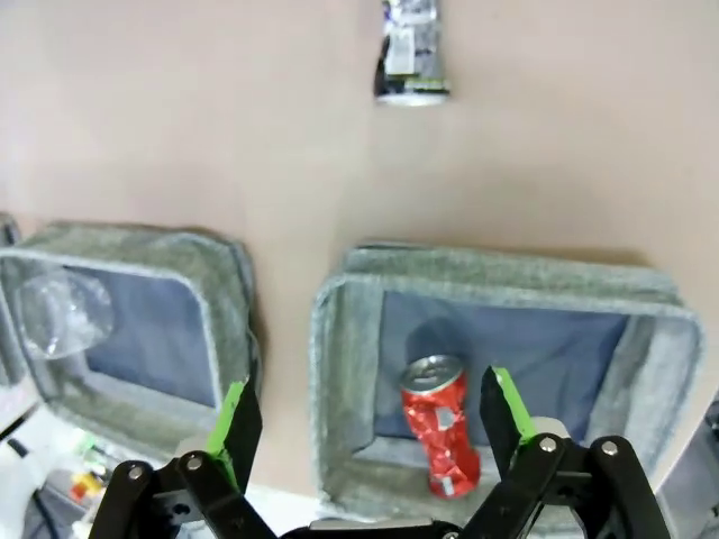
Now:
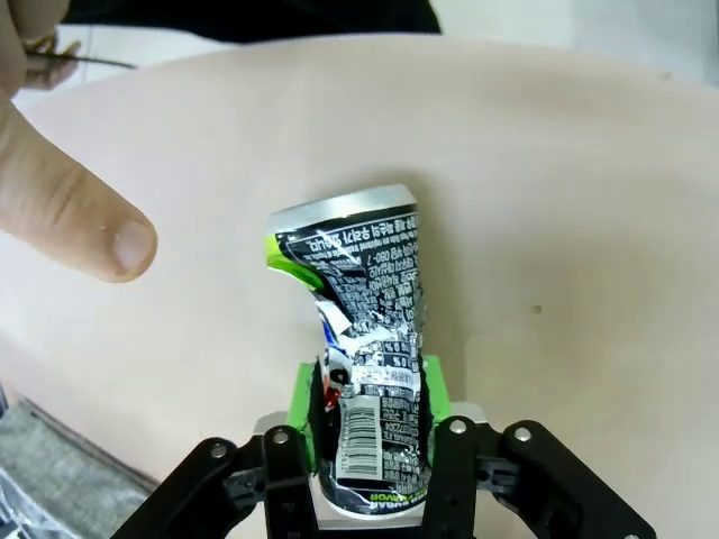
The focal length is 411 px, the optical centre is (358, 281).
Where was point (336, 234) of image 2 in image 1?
out of view
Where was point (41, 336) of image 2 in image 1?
[102, 129]
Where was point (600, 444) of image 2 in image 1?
[545, 99]
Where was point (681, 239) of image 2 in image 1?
out of view
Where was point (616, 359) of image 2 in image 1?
[540, 45]
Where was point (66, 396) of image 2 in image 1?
[119, 181]
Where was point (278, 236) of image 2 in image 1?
out of view
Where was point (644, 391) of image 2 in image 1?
[562, 65]
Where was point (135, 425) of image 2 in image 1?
[200, 167]
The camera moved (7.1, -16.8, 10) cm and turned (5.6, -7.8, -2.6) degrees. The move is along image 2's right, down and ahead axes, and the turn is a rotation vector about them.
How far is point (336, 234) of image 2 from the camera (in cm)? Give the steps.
In image 1: out of view, so can't triangulate
Depth by eye ≈ 11.2 cm
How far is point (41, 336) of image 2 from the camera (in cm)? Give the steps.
In image 1: (102, 129)
Lens distortion: too large to triangulate
Depth by eye ≈ 26.7 cm
